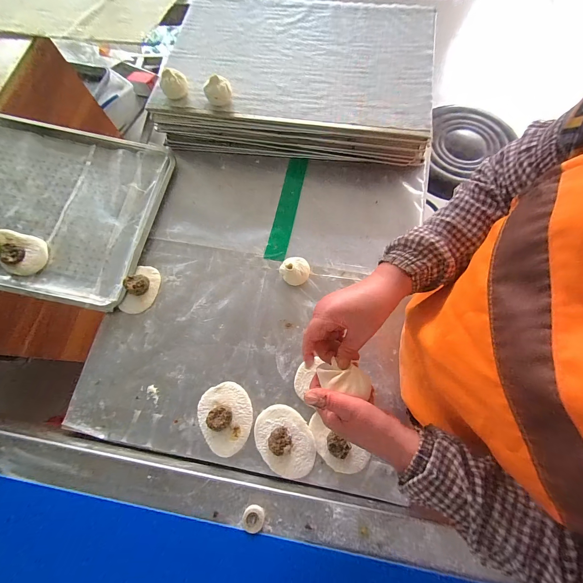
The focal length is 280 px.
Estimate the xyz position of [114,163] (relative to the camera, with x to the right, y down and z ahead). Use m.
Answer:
(-0.412, -0.298, 0.654)

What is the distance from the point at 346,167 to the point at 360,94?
0.15 metres

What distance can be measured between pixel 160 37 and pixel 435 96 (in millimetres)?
1856

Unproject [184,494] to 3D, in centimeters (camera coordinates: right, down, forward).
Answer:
(-16.2, 30.8, 42.7)

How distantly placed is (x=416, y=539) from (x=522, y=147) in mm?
510

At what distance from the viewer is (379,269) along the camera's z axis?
0.34 m

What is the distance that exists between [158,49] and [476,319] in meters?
2.33

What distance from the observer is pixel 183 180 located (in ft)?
2.11

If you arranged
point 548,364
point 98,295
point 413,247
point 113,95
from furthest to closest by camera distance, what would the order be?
point 113,95, point 98,295, point 413,247, point 548,364

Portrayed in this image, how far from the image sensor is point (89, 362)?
54.0 cm

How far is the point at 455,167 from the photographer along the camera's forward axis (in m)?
0.79

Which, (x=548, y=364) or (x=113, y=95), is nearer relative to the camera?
(x=548, y=364)

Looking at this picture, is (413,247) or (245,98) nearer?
(413,247)

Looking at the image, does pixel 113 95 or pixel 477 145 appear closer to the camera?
pixel 477 145

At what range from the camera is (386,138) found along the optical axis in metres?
0.57

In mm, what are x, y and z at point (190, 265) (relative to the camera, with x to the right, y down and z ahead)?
(-208, -54, 581)

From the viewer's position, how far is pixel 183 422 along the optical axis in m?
0.49

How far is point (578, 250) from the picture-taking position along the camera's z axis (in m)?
0.17

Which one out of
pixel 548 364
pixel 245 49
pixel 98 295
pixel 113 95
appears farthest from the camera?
pixel 113 95

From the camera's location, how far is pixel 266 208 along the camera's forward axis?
62.5cm

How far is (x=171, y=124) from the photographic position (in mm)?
629

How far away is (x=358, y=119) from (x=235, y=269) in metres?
0.40

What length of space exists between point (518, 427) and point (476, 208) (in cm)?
22.4
